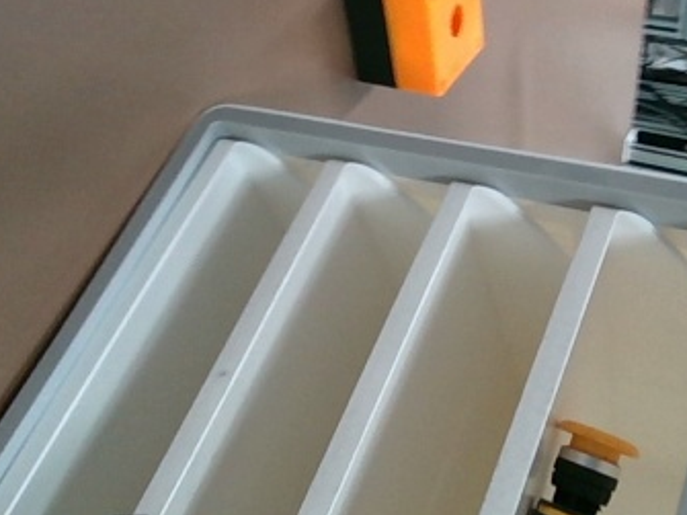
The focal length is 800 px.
Question: Is the camera closer to the yellow-capped button near (x=571, y=505) than to the surface at (x=230, y=220)?
Answer: Yes

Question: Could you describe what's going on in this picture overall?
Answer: A pale grey-white tray divided into long, slanted compartments sits on a brownish surface. One compartment on the right holds a small part with an orange-yellow cap and a black body, while the other visible compartments look empty. Beyond the tray there is an orange and black block-like object at the top, and some metal structure is partly visible at the upper right.

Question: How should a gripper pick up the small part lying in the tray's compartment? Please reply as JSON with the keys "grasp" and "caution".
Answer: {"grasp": "come down from above and close gently around the black body just below the cap", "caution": "avoid bumping the compartment's raised dividers or pressing on the cap"}

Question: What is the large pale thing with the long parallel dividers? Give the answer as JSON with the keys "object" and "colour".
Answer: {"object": "compartmented tray", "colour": "pale grey-white"}

Question: Where along the depth axis is the orange box near (x=415, y=13), counting from the camera? A rough figure will do.
Answer: 49 cm

